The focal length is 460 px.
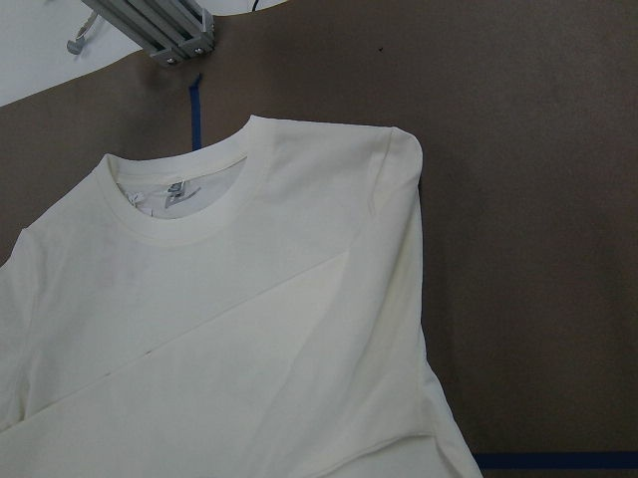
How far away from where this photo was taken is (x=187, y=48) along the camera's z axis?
0.45 m

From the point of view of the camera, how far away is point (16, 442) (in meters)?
0.45

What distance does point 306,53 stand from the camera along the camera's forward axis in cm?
41.6

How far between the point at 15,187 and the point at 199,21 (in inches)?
11.63

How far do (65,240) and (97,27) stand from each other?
0.37m

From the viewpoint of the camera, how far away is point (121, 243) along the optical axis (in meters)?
0.45

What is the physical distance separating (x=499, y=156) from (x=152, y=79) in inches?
13.86

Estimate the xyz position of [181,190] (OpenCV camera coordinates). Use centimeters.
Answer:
(-13.1, -4.5, 43.8)

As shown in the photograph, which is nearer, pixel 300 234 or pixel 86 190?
pixel 300 234

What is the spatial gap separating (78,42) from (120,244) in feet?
1.30

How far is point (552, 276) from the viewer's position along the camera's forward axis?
312mm

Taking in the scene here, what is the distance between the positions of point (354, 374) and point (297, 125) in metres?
0.21

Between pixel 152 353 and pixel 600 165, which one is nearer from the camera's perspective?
pixel 600 165

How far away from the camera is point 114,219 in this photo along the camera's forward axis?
0.46 metres

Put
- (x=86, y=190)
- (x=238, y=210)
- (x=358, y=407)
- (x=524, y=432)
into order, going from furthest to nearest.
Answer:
(x=86, y=190) > (x=238, y=210) > (x=358, y=407) > (x=524, y=432)

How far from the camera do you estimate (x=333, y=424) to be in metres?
0.35

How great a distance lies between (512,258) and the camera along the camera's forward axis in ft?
1.06

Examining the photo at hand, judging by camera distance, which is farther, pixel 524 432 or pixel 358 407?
pixel 358 407

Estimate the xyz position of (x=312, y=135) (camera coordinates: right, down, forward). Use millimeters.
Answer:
(-7, -88, 398)

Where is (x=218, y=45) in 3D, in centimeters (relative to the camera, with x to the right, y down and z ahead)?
(-9.9, -18.9, 45.1)

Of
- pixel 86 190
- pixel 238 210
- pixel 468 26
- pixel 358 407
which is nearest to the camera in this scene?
pixel 358 407

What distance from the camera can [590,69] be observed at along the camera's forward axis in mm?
327

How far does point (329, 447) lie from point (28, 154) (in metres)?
0.47
